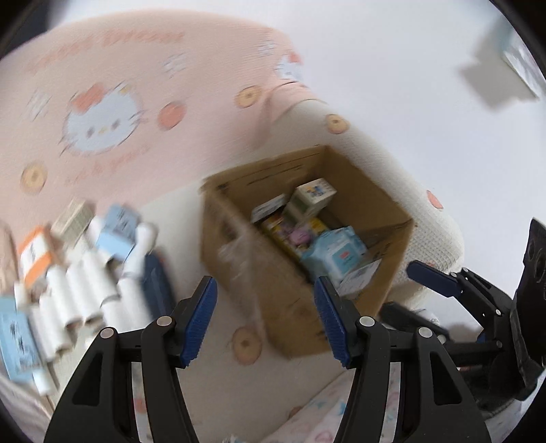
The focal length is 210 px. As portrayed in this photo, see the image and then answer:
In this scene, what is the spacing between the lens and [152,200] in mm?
420

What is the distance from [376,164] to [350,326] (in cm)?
37.9

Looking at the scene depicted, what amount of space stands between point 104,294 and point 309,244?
1.283 feet

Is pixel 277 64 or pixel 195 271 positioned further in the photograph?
pixel 277 64

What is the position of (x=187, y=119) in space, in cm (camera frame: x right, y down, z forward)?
(-19.4, -25.9, 42.3)

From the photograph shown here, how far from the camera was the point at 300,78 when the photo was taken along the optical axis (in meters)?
0.47

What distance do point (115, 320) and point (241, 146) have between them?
519mm

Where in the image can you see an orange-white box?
(36,256)

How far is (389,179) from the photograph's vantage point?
1.163 ft

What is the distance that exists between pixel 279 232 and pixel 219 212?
0.21 meters

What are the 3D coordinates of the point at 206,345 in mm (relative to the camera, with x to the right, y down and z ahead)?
(-100, 185, 285)

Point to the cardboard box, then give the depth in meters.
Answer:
(273, 307), 0.239 meters

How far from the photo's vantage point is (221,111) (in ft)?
1.53

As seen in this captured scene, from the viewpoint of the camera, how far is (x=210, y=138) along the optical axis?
1.605 ft

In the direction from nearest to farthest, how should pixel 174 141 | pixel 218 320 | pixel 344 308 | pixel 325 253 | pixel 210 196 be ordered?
pixel 344 308, pixel 210 196, pixel 218 320, pixel 325 253, pixel 174 141

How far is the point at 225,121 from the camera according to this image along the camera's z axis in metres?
0.49

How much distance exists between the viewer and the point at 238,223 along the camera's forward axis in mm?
205

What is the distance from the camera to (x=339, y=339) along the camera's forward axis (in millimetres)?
76

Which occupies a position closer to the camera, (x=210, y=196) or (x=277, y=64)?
(x=210, y=196)
